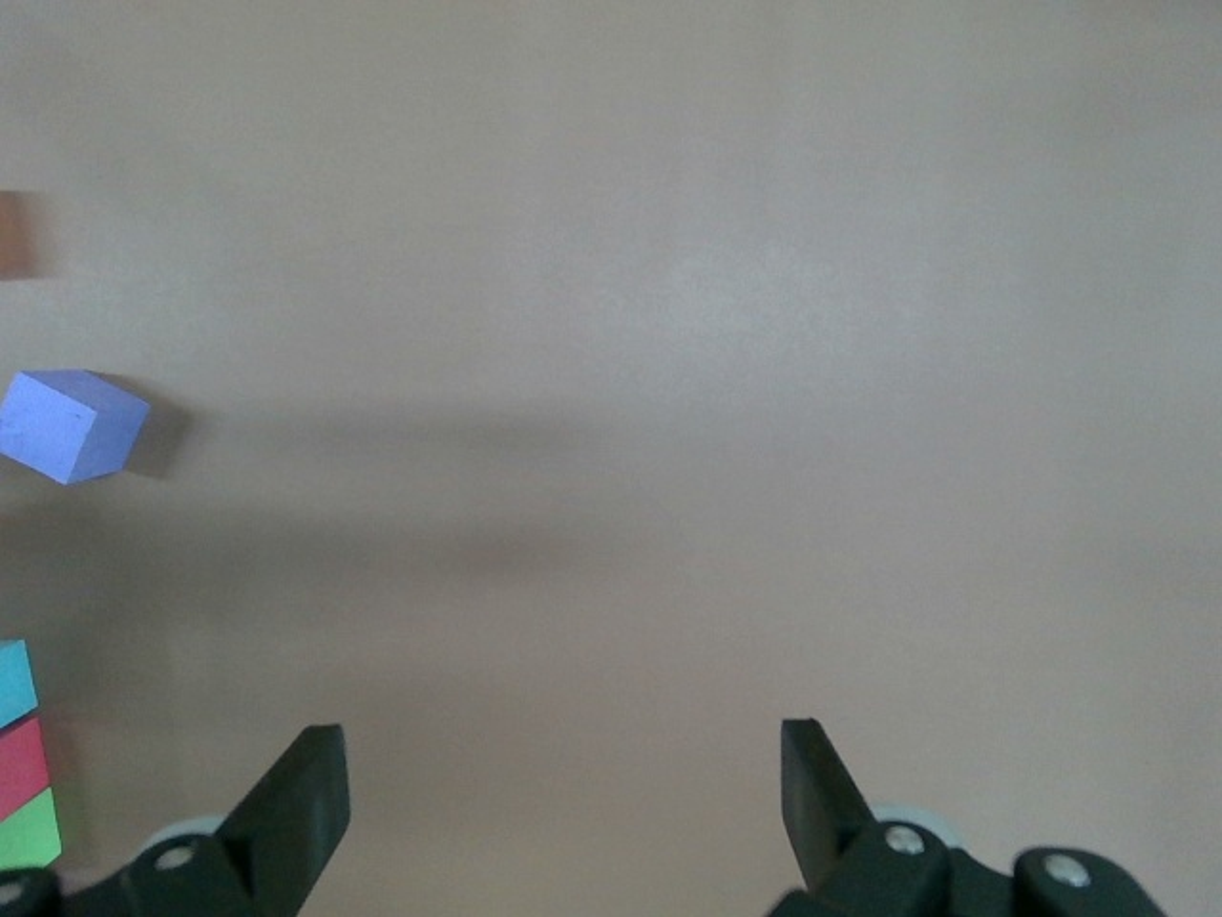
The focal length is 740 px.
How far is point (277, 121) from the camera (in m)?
0.55
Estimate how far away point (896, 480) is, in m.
0.58
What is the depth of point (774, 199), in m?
0.55
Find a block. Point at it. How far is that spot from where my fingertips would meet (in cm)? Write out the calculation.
Where the fingertips would meet: pixel (566, 730), depth ≈ 16.4 cm
Block: pixel (69, 425), depth ≈ 50.8 cm
Ahead = object depth − fingertip depth = 50.8 − 16.4 = 34.4 cm
Right of the fingertips ≈ -36.8 cm
Down from the fingertips ≈ -8.5 cm
Total distance = √(ahead² + right² + down²) = √(34.4² + (-36.8)² + (-8.5)²) = 51.1 cm
